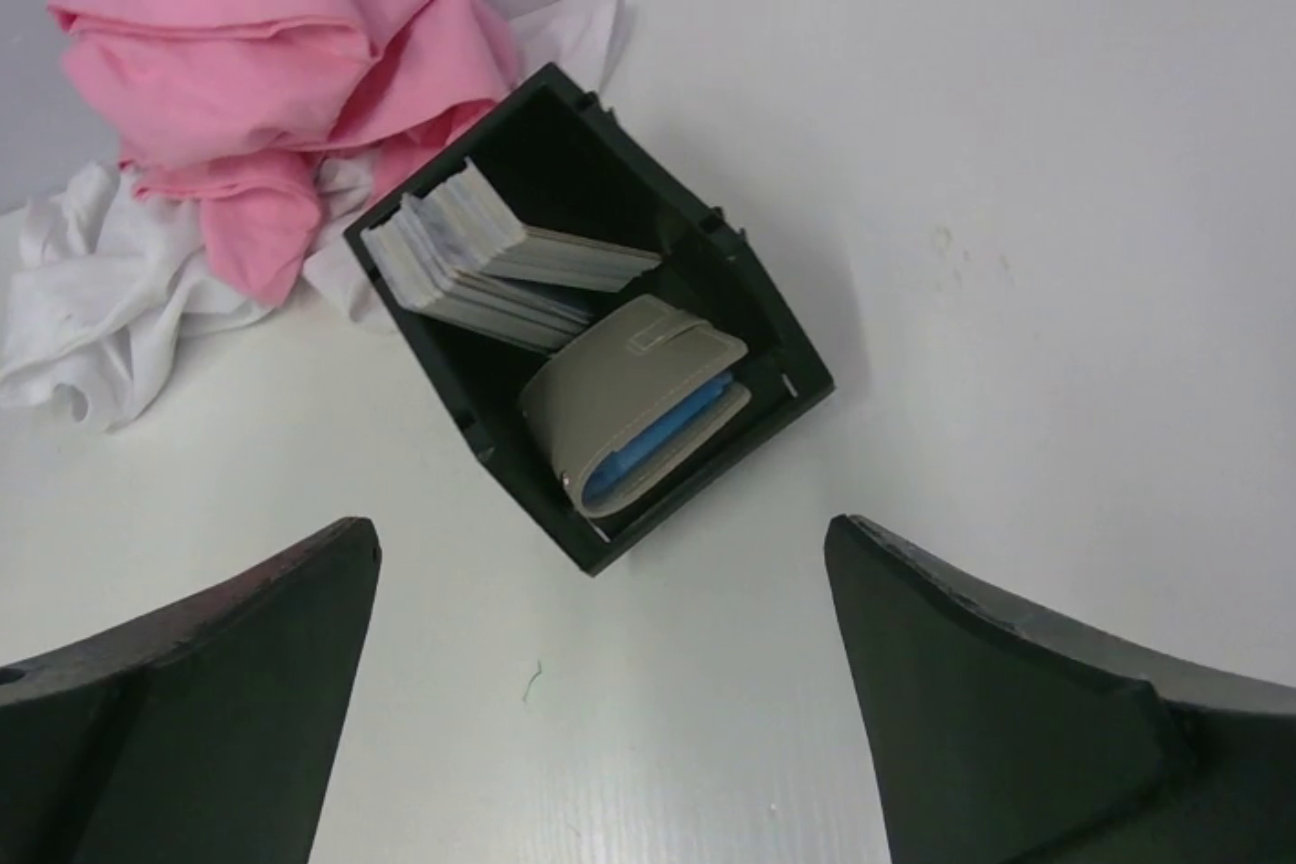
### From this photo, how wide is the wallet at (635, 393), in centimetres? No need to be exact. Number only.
8

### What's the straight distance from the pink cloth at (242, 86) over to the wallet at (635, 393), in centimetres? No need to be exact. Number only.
25

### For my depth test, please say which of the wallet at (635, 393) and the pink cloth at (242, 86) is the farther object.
pink cloth

